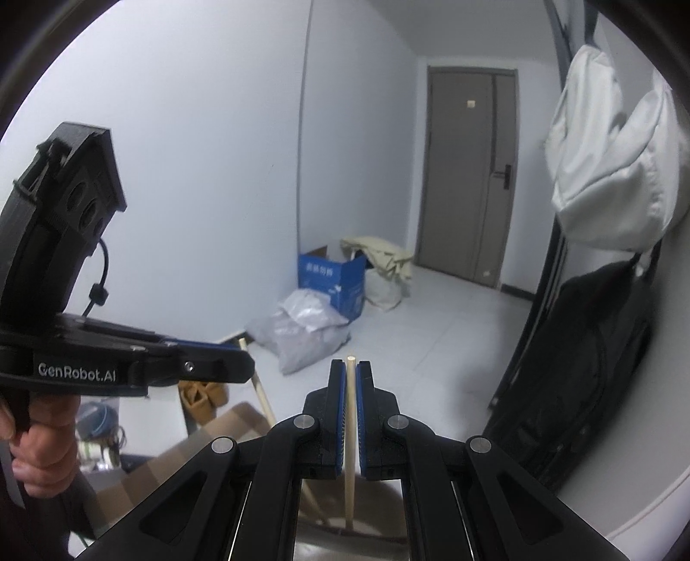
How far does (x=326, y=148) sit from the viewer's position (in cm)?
131.4

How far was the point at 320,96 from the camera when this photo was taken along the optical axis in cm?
113.0

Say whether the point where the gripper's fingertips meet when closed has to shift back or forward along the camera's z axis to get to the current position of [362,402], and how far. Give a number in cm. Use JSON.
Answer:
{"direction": "back", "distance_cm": 3.7}

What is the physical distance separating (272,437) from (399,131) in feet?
7.570

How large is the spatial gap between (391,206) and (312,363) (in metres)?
1.478

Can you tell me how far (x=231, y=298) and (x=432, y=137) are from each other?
216.3 centimetres

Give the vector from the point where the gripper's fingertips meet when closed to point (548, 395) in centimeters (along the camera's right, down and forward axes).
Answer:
(25.6, 8.8, 12.9)

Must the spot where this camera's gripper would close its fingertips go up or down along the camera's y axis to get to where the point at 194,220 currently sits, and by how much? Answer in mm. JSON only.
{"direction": "up", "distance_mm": 348}

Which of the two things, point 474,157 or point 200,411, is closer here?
point 200,411

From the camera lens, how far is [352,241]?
165.7cm

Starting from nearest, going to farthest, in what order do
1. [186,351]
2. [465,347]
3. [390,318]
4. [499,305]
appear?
[186,351] → [465,347] → [390,318] → [499,305]

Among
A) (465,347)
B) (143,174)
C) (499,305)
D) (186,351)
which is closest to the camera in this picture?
(186,351)

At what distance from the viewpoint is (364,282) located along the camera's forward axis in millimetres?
1572

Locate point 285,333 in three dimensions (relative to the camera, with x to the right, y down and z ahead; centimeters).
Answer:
(-29.6, 15.4, 116.7)

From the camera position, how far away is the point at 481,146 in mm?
1800

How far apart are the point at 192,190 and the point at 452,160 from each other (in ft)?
6.838

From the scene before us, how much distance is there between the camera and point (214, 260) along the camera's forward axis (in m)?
1.015

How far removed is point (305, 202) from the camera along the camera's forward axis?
52.47 inches

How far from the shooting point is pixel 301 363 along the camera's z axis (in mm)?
1116

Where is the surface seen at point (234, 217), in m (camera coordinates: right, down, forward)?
(-0.500, -0.354, 1.029)

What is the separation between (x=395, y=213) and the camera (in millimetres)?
2169

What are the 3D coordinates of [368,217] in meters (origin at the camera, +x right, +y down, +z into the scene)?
(0.130, -0.595, 1.862)

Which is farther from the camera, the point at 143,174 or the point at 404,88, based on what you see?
the point at 404,88

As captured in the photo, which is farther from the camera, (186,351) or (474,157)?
(474,157)

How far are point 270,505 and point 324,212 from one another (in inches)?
60.55

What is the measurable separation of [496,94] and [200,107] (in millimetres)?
2227

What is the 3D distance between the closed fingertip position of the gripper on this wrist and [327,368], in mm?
1070
